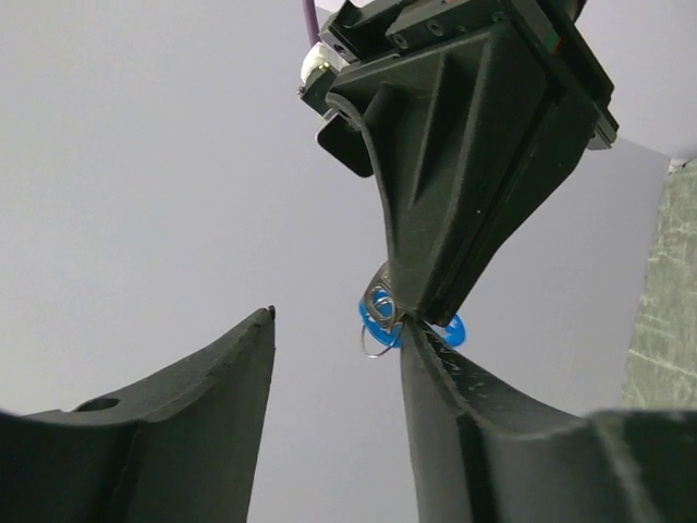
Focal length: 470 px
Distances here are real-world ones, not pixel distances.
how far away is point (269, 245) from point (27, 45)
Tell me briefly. 18.8 inches or so.
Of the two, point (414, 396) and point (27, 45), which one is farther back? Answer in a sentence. It's point (27, 45).
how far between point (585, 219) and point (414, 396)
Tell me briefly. Roughly 31.1 inches.
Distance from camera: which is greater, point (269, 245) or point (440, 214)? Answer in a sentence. Point (269, 245) is deeper.
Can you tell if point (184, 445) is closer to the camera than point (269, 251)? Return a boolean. True
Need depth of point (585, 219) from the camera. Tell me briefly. Somewhere near 31.3 inches.
